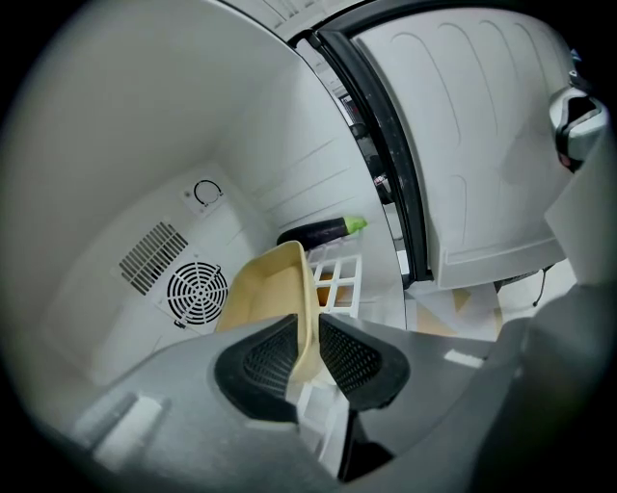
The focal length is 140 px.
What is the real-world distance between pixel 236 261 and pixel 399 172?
0.262 metres

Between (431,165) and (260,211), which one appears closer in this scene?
(431,165)

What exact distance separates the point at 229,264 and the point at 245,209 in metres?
0.103

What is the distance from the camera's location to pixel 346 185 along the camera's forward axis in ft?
0.622

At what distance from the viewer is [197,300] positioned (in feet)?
0.503

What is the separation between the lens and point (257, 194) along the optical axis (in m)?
0.237

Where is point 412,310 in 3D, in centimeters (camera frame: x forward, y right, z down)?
(26.9, 23.3, 14.8)

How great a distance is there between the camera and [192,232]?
171 mm

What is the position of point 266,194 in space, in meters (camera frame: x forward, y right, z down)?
(0.234, -0.070, -0.084)

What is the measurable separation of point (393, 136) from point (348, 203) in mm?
107

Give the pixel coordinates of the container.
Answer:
(261, 290)

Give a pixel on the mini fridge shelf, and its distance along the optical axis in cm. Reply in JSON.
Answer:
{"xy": [335, 284], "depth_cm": 16.7}

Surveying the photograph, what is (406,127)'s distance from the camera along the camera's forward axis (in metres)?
0.113

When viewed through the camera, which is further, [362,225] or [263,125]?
[362,225]

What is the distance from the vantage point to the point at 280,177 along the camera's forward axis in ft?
0.679

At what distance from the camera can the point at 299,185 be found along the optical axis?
8.20 inches

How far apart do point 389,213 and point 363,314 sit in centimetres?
21.4

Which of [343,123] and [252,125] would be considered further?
[252,125]

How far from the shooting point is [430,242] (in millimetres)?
199
